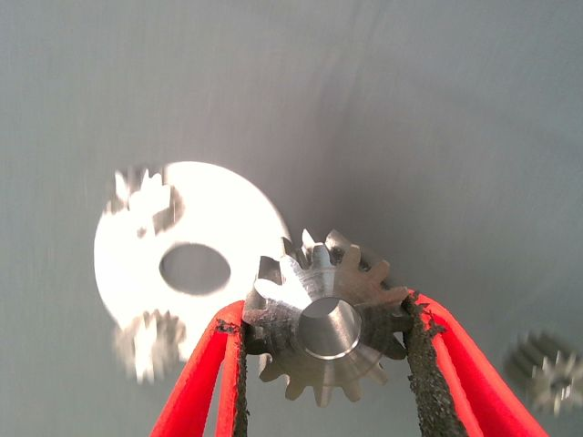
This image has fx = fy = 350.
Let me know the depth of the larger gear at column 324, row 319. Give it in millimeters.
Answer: The camera is 95 mm from the larger gear at column 324, row 319.
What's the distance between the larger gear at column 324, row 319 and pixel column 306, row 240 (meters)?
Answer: Roughly 0.023 m in a straight line.
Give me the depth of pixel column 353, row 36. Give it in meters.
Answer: I'd estimate 0.205 m.
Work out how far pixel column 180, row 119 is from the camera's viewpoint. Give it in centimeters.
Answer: Somewhere near 21.5 cm.
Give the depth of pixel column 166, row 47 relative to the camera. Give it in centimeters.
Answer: Close to 20.4 cm.
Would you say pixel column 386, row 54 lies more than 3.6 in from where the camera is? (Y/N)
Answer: Y
